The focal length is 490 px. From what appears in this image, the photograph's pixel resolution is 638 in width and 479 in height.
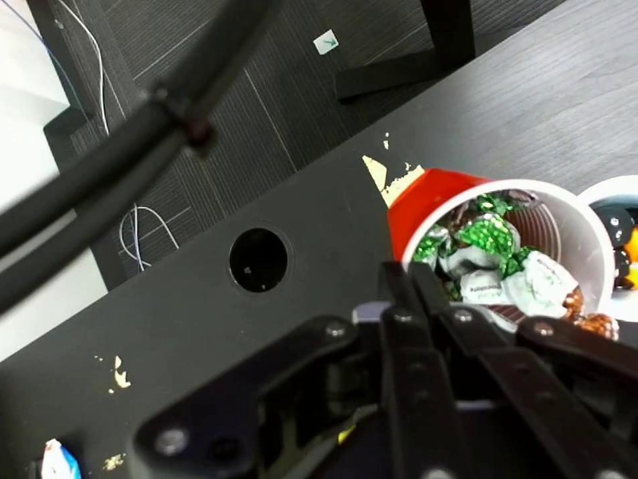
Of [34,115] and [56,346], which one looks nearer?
[56,346]

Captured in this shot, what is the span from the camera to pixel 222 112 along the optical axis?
4.618 feet

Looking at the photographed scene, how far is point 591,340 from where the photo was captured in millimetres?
117

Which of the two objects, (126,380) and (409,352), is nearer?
(409,352)

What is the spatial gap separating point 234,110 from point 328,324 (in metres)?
1.357

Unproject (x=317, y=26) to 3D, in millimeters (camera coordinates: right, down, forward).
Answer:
(-5, -575, 1321)

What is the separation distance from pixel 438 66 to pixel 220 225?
82.7 cm

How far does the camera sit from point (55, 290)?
4.261 ft

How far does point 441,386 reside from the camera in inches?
3.68

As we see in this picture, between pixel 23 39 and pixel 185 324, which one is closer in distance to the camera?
pixel 185 324

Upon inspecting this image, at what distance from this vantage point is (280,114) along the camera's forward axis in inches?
53.34

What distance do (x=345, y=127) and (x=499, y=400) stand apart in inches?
49.09

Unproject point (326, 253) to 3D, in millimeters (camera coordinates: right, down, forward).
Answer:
(8, 15, 526)

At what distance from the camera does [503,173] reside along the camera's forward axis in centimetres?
46.3

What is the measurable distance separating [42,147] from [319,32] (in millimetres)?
903

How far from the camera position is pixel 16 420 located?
67.5cm

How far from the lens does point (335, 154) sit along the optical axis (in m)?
0.521

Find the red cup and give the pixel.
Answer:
[421,203]
